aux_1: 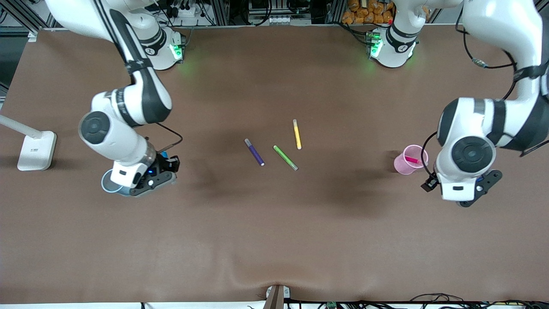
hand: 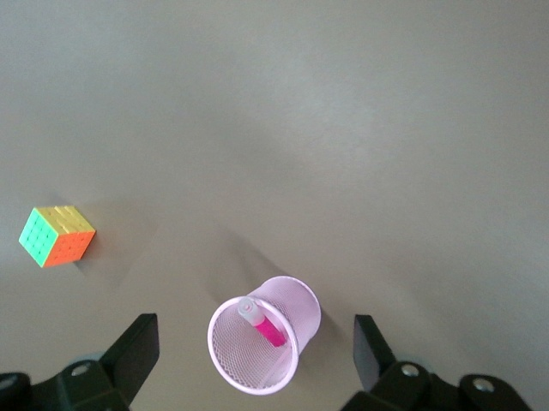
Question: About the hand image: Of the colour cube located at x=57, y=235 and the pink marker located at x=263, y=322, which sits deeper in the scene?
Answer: the colour cube

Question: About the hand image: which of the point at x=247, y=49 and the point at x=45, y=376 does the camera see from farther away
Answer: the point at x=45, y=376

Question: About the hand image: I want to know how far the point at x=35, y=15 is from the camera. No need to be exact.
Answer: approx. 508 mm

